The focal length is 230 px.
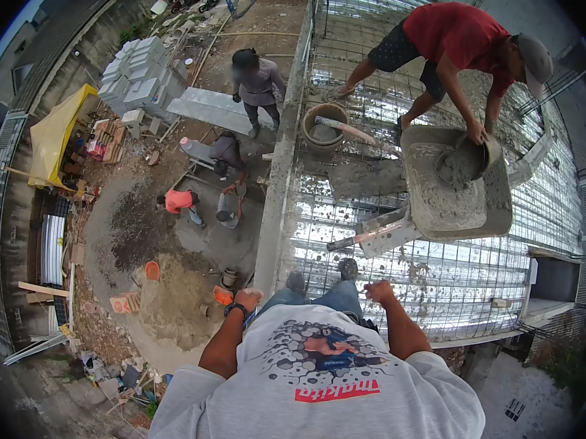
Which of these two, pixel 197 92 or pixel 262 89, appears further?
pixel 197 92

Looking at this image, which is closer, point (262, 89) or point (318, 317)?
point (318, 317)

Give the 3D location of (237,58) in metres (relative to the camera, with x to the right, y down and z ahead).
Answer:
(-0.472, -1.381, 1.520)

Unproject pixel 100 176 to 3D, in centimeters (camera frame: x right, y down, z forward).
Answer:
(-565.4, -131.3, 472.2)

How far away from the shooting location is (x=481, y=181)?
100.7 centimetres

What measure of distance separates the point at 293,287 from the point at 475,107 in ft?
7.872

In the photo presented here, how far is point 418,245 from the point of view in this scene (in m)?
1.403

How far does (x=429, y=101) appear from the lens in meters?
1.075

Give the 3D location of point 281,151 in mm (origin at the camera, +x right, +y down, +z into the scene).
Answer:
(-95, -581, 1864)

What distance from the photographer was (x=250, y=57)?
1518 millimetres

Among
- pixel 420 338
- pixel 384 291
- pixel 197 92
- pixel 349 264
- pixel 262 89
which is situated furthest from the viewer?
pixel 197 92

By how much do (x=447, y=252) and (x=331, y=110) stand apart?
1284 millimetres

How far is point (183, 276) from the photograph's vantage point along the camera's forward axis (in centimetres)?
412.1

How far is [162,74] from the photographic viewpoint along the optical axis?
409.3 cm

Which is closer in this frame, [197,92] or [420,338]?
[420,338]

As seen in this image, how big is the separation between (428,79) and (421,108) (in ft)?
0.813

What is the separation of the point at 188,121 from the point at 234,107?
10.002 ft

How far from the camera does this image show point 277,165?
73.41 inches

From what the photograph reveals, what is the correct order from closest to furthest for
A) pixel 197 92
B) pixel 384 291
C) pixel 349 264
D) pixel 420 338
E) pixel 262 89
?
pixel 420 338 < pixel 384 291 < pixel 349 264 < pixel 262 89 < pixel 197 92

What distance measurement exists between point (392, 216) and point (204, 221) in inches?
149.27

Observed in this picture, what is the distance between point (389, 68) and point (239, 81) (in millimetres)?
1510

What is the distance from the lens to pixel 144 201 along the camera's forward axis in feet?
14.863

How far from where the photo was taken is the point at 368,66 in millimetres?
1141
